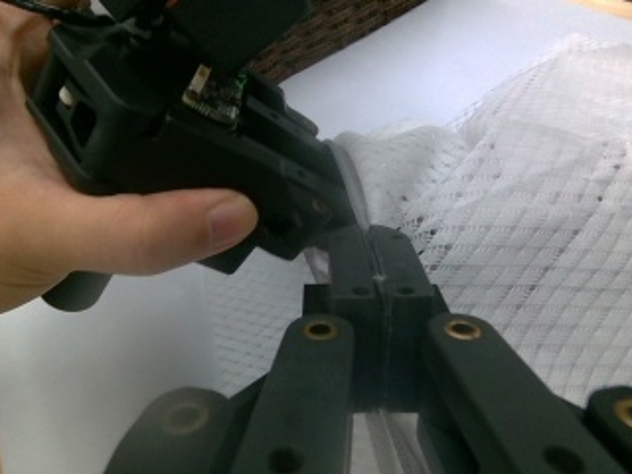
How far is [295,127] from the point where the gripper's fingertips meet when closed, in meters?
0.08

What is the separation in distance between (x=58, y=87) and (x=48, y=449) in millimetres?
200

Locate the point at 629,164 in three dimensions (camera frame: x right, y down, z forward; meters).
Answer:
(0.116, -0.027, 0.155)

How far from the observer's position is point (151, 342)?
23.9 centimetres

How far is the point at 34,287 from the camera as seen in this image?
104 mm

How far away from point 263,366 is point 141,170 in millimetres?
148

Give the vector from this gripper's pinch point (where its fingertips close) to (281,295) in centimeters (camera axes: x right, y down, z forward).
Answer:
(-3.1, 2.4, 12.5)

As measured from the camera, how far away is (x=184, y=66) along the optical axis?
9.8 cm

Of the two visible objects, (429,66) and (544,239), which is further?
(429,66)

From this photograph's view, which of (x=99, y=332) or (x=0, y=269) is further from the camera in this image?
(x=99, y=332)

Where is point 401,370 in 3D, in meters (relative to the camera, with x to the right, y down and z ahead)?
(0.021, 0.032, 0.103)

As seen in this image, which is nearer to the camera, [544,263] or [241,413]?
[241,413]

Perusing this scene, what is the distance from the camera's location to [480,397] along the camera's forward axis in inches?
2.70

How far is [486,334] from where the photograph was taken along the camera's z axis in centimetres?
8.6

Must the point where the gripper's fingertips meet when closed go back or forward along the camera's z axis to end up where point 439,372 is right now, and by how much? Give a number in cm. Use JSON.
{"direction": "back", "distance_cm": 3.0}

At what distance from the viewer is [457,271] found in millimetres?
161

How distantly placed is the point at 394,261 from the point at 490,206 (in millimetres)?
67

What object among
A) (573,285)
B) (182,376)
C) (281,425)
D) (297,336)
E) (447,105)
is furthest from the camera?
(447,105)

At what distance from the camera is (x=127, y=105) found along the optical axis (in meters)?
0.08

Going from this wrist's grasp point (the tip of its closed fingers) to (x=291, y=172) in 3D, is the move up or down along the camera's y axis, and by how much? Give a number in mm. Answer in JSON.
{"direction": "up", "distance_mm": 29}

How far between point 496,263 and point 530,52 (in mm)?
247

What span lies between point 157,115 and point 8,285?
2.09 inches

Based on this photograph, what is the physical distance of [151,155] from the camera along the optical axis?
90 mm

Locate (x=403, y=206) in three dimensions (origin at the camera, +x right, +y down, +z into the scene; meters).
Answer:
(0.035, -0.012, 0.171)

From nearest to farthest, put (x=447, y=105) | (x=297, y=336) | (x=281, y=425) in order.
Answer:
(x=281, y=425)
(x=297, y=336)
(x=447, y=105)

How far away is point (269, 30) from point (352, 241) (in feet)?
0.21

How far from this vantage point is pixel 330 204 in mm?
147
